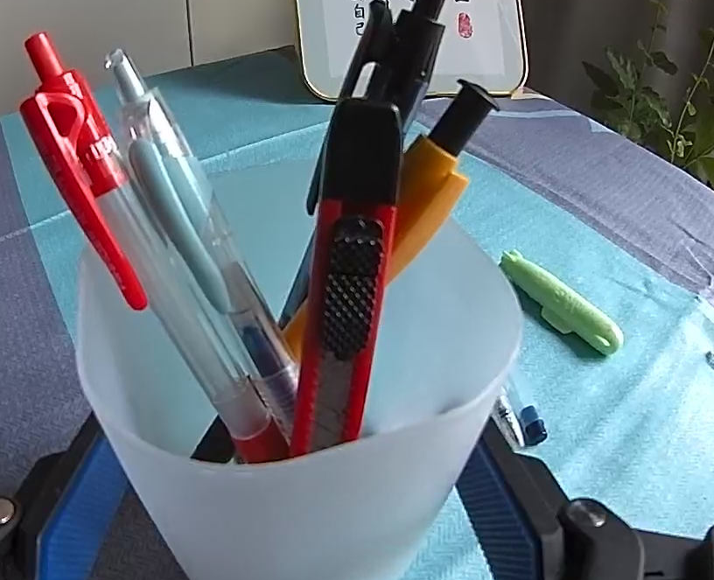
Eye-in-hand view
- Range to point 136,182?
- 88 mm
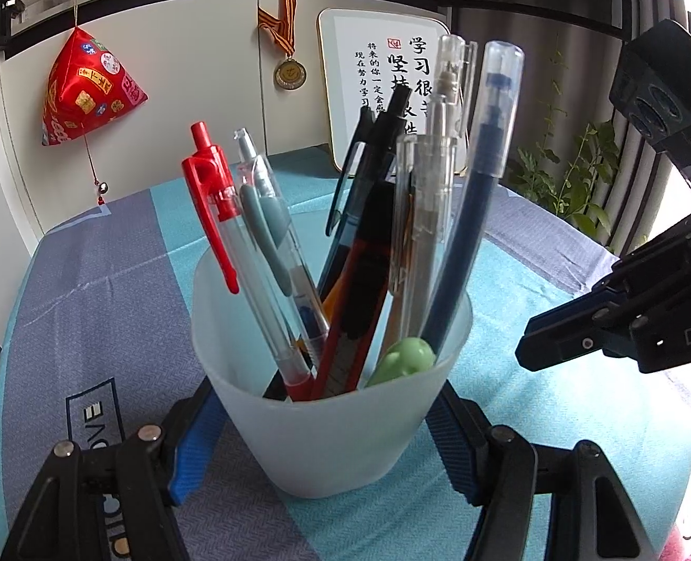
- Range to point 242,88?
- 525 mm
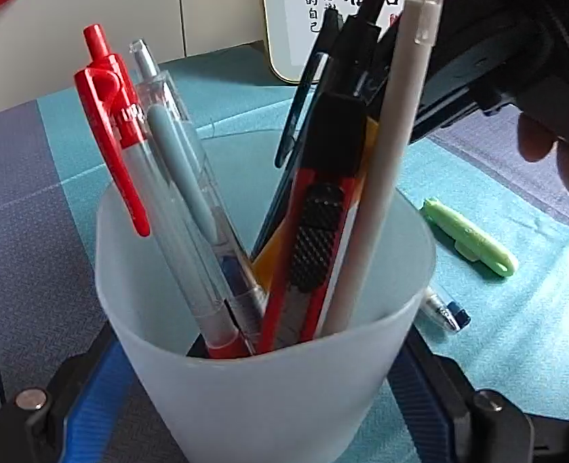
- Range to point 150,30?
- 577 mm
